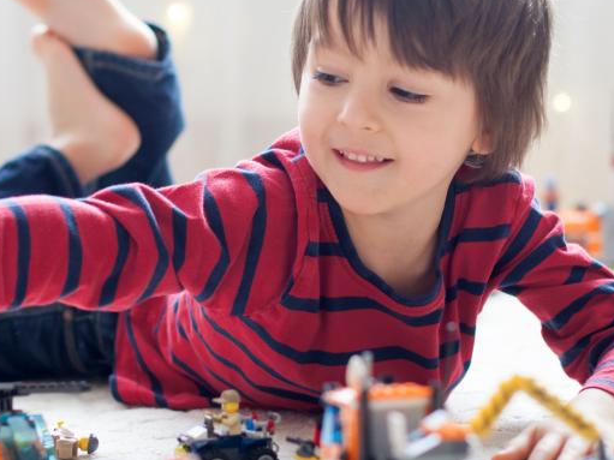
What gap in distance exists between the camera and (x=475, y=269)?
120 centimetres

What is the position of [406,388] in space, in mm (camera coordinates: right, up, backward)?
(57, -90, -773)

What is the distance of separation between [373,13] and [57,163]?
2.07 ft

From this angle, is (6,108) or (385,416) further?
(6,108)

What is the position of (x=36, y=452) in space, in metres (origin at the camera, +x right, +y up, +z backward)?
(-0.18, -0.15, -0.92)

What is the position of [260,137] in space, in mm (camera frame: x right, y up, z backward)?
(-94, 187, -2726)

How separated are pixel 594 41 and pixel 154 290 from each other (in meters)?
1.90

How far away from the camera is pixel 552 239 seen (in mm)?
1226

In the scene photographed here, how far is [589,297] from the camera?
1.21m

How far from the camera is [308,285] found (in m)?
1.12

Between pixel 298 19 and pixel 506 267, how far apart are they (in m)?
0.29

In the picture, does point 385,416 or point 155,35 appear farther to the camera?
point 155,35

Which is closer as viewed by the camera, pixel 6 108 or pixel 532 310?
pixel 532 310

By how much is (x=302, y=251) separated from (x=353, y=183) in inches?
3.2

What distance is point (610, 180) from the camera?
2.76 metres

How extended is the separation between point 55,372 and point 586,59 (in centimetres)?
160

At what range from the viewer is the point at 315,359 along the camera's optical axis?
3.77ft

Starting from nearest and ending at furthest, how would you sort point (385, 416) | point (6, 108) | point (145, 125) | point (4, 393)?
point (385, 416), point (4, 393), point (145, 125), point (6, 108)

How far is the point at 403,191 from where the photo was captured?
1084mm

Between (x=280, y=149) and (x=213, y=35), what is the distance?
60.6 inches

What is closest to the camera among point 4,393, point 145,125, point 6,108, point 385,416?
point 385,416

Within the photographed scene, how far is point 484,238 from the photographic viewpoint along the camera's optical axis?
1.20m

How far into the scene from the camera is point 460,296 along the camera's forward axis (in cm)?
121
